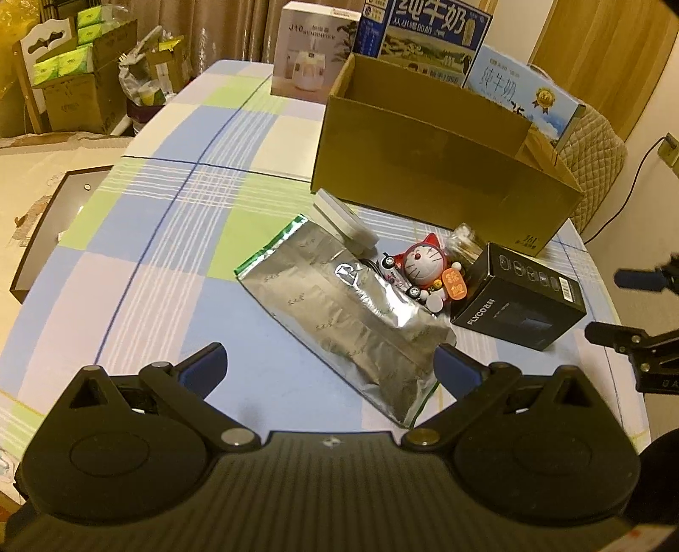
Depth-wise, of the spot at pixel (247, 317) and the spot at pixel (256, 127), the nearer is the spot at pixel (247, 317).
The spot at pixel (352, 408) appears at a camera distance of nine inches.
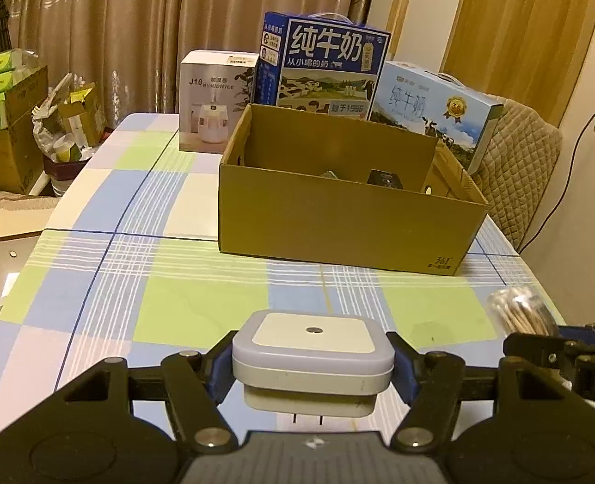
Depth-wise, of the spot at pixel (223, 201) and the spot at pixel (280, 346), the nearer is the spot at pixel (280, 346).
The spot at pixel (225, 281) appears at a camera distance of sixteen inches.
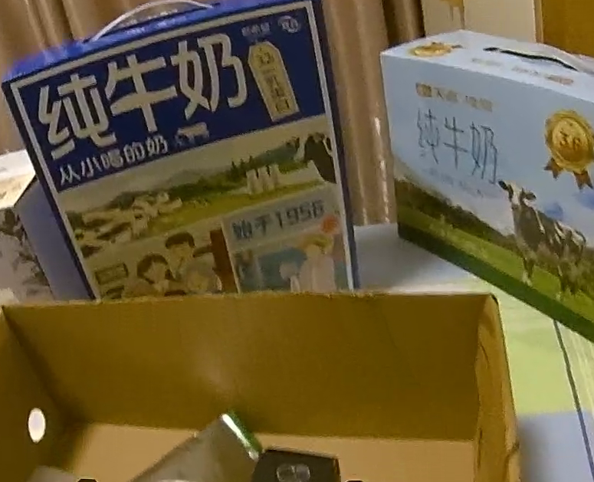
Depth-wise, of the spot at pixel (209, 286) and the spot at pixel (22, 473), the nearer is the spot at pixel (22, 473).
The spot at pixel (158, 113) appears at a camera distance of fifteen inches.
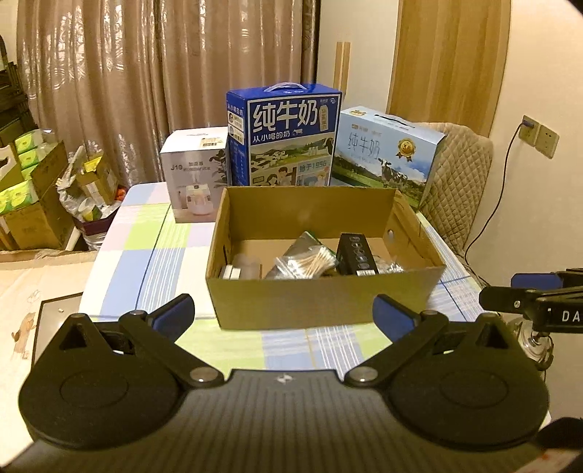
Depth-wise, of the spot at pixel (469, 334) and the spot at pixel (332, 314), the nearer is the spot at pixel (469, 334).
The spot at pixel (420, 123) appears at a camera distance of twenty-eight inches.
